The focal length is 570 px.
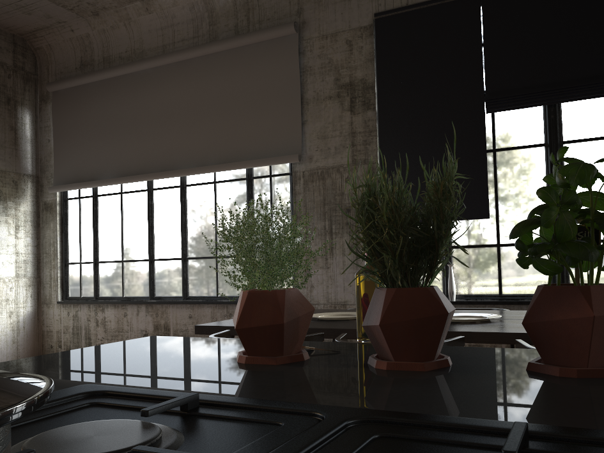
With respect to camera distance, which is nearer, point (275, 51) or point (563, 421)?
point (563, 421)

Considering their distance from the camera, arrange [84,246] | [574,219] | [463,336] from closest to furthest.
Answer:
[574,219] → [463,336] → [84,246]

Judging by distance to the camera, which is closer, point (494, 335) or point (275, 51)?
point (494, 335)

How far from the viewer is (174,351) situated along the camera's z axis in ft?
3.52

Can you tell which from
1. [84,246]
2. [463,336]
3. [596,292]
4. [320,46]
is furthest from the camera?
[84,246]

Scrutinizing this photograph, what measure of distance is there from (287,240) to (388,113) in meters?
5.95

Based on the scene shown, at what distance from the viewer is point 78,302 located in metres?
8.73

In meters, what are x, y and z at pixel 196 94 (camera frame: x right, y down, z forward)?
(-1.46, -1.83, 7.90)

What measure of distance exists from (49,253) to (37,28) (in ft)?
11.5

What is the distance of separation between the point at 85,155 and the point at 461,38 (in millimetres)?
5765

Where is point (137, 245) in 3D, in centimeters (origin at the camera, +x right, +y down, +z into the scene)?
(-245, 29, 844)

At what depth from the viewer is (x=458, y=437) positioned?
1.56 feet

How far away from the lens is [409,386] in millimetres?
702

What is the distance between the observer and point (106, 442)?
0.47 metres

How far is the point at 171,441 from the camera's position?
1.59 ft

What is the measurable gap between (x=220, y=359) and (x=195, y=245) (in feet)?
23.4

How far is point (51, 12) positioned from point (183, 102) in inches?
97.9

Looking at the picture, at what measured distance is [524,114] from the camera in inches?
240

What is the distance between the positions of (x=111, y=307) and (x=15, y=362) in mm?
7913

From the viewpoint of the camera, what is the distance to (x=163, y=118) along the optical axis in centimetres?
817

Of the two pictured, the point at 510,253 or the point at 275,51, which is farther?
the point at 275,51

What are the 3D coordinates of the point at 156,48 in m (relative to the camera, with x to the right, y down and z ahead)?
(-2.12, -2.59, 8.33)

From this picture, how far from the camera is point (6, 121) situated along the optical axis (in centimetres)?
887
